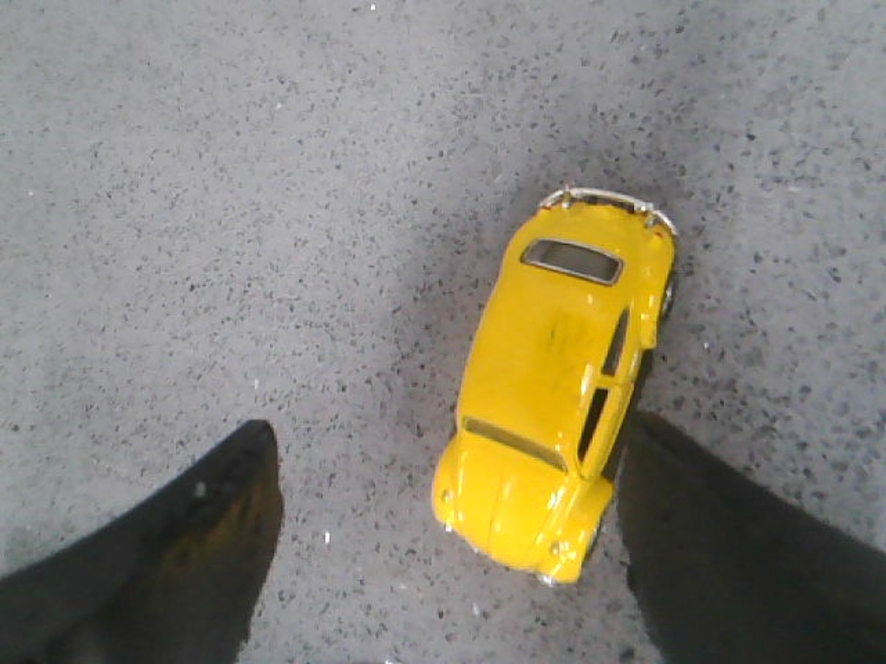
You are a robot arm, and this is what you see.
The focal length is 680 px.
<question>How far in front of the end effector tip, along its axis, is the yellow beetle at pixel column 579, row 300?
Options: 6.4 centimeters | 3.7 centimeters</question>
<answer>6.4 centimeters</answer>
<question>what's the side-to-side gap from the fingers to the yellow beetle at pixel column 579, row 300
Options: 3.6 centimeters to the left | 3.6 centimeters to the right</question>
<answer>3.6 centimeters to the right</answer>
